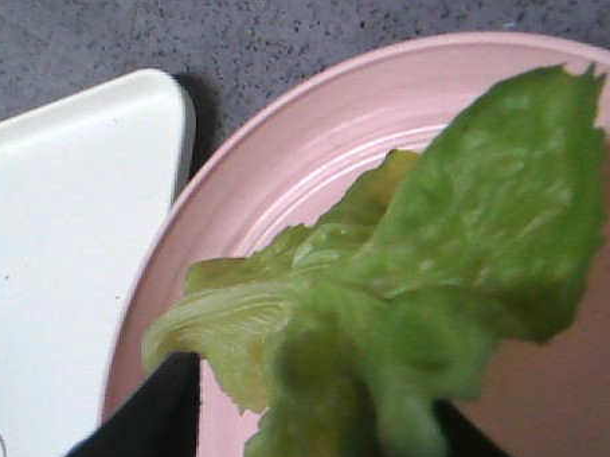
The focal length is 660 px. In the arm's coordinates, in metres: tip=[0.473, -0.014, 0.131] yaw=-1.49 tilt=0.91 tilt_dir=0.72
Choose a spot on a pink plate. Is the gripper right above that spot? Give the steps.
Pink plate: at (605, 410)
Spot straight below the gripper: (287, 402)
Error right in the picture ≈ 0.038 m
Error up in the picture ≈ 0.001 m
Picture right, in the arm's axes = (cos(yaw), sin(yaw)) = (cos(-1.49), sin(-1.49)) = (0.081, -0.997)
Picture up, in the arm's axes = (-sin(yaw), cos(yaw)) = (0.997, 0.081)
Move = error right · picture right + error up · picture up = 0.038 · (0.081, -0.997) + 0.001 · (0.997, 0.081) = (0.004, -0.038) m
Target = tip + move = (0.473, -0.014) + (0.004, -0.038) = (0.477, -0.052) m
Length of the move = √(0.004² + (-0.038)²) = 0.038 m
Lined up (within 0.02 m)? 0.038 ≥ 0.02, so no
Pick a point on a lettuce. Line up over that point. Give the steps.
Lettuce: at (372, 313)
Spot straight below the gripper: (287, 402)
Error right in the picture ≈ 0.021 m
Error up in the picture ≈ 0.012 m
Picture right, in the arm's axes = (cos(yaw), sin(yaw)) = (cos(-1.49), sin(-1.49)) = (0.081, -0.997)
Picture up, in the arm's axes = (-sin(yaw), cos(yaw)) = (0.997, 0.081)
Move = error right · picture right + error up · picture up = 0.021 · (0.081, -0.997) + 0.012 · (0.997, 0.081) = (0.014, -0.020) m
Target = tip + move = (0.473, -0.014) + (0.014, -0.020) = (0.487, -0.034) m
Length of the move = √(0.014² + (-0.020)²) = 0.024 m
Lined up before moving (within 0.02 m)? 0.024 ≥ 0.02, so no
